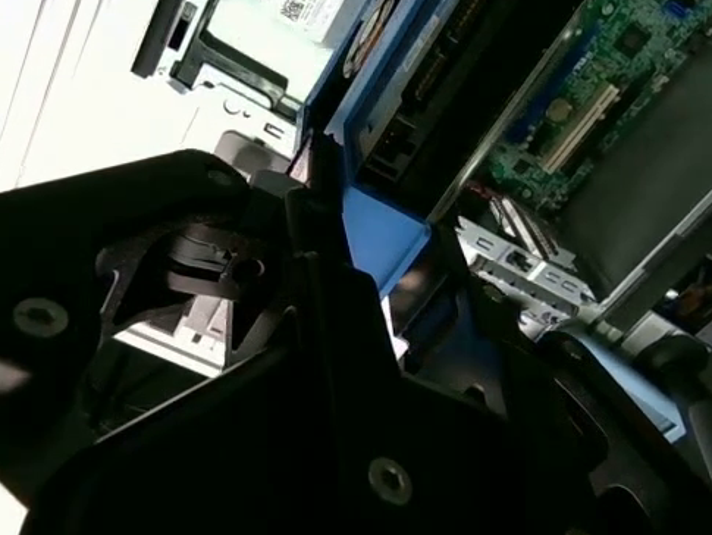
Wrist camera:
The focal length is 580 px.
**Question:** Would you say the spot at pixel column 74, row 49 is behind the spot at pixel column 417, row 65, depth-wise, from the camera's view? Return a boolean.
**Answer:** true

**Question:** What distance is the spot at pixel column 3, row 284 from the camera at?
**Answer:** Maybe 67 millimetres.

**Question:** Please report the distance between the lens and the spot at pixel column 386, row 253.
**Answer:** Looks like 141 millimetres.

**Question:** Now find how far the spot at pixel column 386, row 253 is from the spot at pixel column 74, row 49.
**Answer:** Around 433 millimetres.

**Question:** which is deeper the spot at pixel column 699, row 435 or the spot at pixel column 107, row 149
**Answer:** The farther one is the spot at pixel column 699, row 435.

**Question:** Looking at this photo, what's the depth of the spot at pixel column 253, row 259?
**Answer:** The camera is 109 millimetres from the spot at pixel column 253, row 259.

**Question:** The spot at pixel column 253, row 259 and the spot at pixel column 699, row 435: distance?
**Answer:** Somewhere around 631 millimetres.

